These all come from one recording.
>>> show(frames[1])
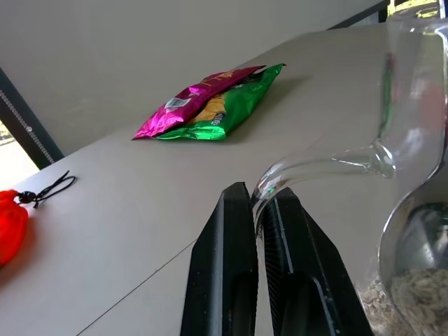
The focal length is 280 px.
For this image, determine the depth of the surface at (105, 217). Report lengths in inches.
Roughly 11.2 inches.
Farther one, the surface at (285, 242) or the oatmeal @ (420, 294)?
The oatmeal @ (420, 294).
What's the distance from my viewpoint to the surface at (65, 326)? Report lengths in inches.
Roughly 7.1 inches.
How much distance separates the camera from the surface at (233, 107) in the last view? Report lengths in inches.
Roughly 14.3 inches.
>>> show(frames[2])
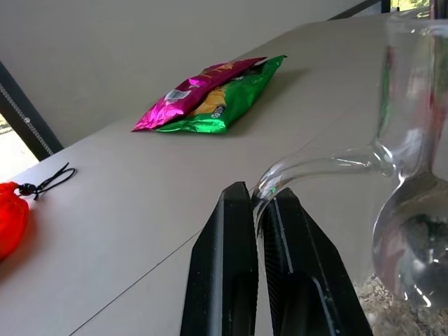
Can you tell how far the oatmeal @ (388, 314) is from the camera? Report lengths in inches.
Roughly 4.5 inches.
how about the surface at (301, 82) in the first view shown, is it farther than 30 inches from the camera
No.
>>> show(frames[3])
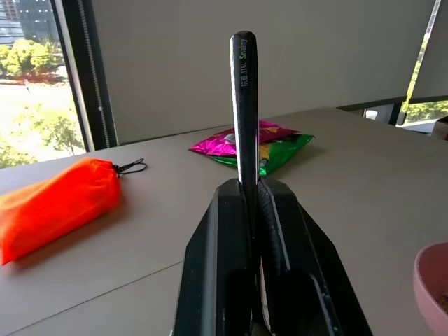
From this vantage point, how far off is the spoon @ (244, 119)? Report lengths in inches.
Roughly 3.7 inches.
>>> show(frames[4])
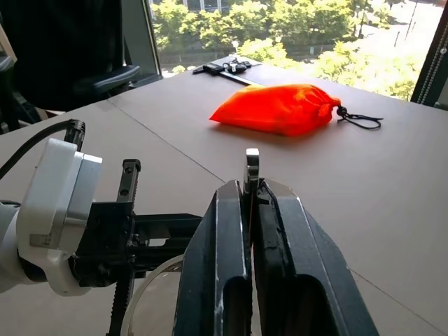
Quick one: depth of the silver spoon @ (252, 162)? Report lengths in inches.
Roughly 3.3 inches.
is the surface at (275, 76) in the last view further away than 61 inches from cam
No.
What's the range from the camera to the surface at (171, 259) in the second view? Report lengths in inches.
Roughly 7.9 inches.
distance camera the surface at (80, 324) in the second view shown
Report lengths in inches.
Roughly 7.0 inches.
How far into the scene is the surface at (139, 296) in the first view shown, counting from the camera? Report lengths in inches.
Roughly 7.2 inches.
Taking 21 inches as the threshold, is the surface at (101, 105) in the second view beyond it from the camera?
Yes.
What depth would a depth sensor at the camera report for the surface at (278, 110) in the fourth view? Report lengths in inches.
Roughly 17.9 inches.
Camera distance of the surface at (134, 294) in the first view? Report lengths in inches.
Roughly 7.3 inches.
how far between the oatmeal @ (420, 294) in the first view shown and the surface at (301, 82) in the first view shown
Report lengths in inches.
Roughly 14.3 inches.
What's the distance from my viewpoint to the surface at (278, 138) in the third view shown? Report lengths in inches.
Roughly 23.3 inches.
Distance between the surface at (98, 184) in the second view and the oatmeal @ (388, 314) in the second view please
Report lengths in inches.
Roughly 12.9 inches.
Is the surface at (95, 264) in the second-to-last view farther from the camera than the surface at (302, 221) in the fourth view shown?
Yes.
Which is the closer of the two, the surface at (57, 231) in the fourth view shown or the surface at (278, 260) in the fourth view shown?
The surface at (278, 260) in the fourth view shown.
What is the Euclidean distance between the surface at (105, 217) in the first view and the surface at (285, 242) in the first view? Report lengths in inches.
Roughly 10.3 inches.
